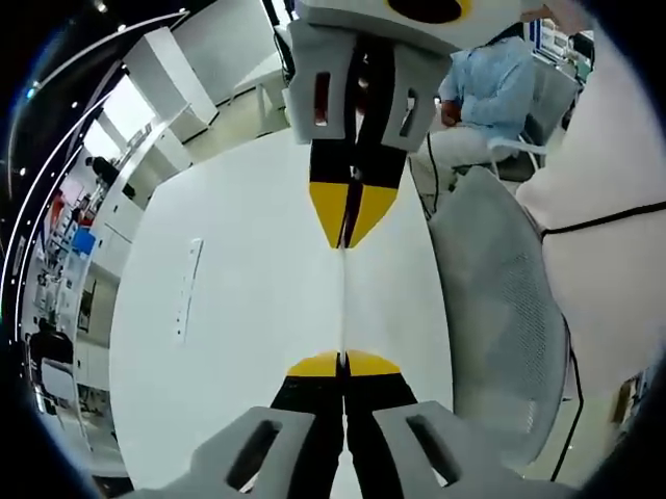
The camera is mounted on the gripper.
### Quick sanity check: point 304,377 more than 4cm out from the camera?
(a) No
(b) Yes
(b) Yes

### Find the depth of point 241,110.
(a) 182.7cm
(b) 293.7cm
(b) 293.7cm

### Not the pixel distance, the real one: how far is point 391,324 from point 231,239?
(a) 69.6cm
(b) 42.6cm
(b) 42.6cm

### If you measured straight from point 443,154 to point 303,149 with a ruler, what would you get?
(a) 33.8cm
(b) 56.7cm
(b) 56.7cm

